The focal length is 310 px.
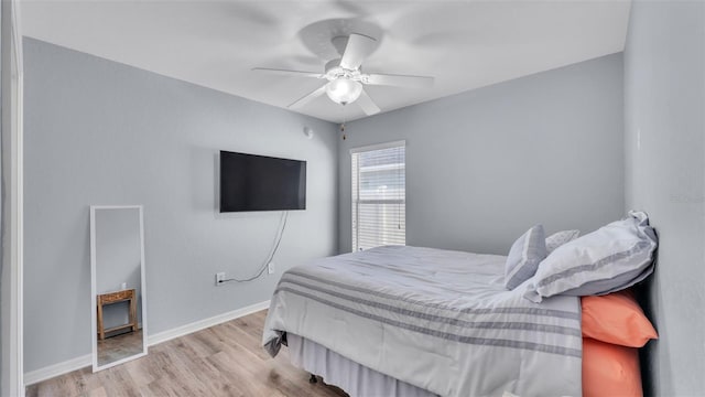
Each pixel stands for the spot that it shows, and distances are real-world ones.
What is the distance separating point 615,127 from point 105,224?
4323 mm

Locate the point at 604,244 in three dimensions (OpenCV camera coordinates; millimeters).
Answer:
(989, 180, 1234)

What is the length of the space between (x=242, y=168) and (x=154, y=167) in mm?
835

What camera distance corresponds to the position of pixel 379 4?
1.94m

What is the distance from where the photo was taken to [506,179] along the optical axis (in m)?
3.18

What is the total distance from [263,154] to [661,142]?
3.45 m

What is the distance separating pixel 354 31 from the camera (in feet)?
7.29

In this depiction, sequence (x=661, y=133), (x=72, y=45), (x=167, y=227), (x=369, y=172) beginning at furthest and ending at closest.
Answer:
(x=369, y=172) > (x=167, y=227) > (x=72, y=45) > (x=661, y=133)

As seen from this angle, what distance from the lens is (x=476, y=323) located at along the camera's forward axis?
1404 millimetres

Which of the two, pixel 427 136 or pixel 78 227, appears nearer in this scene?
pixel 78 227

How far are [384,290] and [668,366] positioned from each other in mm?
1139

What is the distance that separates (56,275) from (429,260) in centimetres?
291

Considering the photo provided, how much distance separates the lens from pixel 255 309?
3.67 metres

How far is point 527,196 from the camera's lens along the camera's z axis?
10.0ft

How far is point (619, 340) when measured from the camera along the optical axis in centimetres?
113

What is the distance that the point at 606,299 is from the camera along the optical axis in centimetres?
123

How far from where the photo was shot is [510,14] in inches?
80.8

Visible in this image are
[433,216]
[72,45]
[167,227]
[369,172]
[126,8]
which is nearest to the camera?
[126,8]

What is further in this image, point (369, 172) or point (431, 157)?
point (369, 172)

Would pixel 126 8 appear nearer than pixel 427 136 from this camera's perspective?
Yes

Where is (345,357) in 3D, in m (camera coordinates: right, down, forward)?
(-0.04, 0.96, 1.90)

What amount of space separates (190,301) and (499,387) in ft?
9.53

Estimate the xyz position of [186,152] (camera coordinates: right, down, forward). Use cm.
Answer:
(-166, -46, 314)
